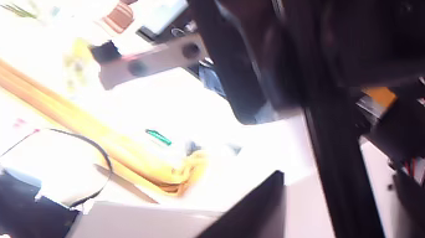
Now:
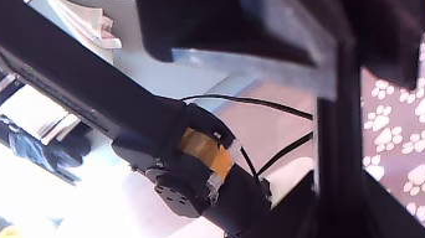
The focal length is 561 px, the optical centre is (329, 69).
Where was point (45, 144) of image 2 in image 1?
hidden
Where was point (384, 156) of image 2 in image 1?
out of view
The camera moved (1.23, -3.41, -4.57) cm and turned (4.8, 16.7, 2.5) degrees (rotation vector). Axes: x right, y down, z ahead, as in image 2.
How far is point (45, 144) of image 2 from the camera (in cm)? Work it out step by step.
In image 1: hidden, so can't triangulate
Estimated depth ≈ 269.5 cm
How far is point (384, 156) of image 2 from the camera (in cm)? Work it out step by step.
In image 1: out of view, so can't triangulate
Estimated depth ≈ 54.3 cm
